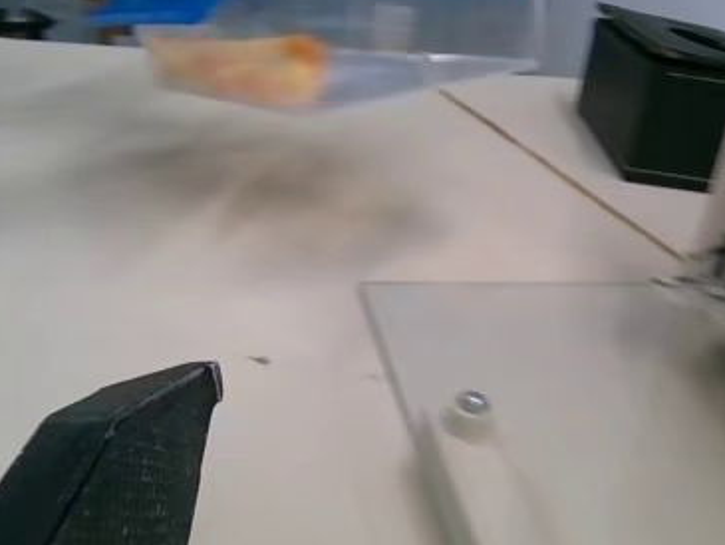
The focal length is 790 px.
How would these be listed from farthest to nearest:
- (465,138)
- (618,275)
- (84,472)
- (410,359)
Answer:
(465,138) > (618,275) > (410,359) > (84,472)

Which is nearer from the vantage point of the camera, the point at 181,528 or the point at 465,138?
the point at 181,528

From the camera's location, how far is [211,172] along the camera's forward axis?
44.8cm

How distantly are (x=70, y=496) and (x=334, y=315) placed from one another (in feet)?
0.848

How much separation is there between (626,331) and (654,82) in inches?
9.32

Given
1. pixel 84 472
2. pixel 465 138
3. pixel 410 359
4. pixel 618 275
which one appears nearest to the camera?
pixel 84 472

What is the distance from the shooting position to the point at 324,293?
0.340m

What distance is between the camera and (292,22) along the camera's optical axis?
1.100 feet

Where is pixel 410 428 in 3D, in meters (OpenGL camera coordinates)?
(0.016, -0.051, -0.255)

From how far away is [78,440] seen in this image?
7.3 centimetres

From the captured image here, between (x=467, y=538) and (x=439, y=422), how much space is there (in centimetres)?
4.2

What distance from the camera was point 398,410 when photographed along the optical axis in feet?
0.868

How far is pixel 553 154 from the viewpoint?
56.0 centimetres

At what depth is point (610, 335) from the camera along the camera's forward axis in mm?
323

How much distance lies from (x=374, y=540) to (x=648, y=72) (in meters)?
0.395

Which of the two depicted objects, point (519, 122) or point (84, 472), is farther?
point (519, 122)

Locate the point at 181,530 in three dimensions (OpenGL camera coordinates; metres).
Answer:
(-0.020, -0.029, -0.088)

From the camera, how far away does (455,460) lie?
0.230m

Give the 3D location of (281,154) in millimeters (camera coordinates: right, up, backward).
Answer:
(-47, 70, -484)

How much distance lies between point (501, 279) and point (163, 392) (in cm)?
29.3

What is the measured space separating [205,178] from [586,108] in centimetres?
33.3

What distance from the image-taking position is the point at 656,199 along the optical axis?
0.488m

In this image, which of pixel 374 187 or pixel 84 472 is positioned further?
pixel 374 187
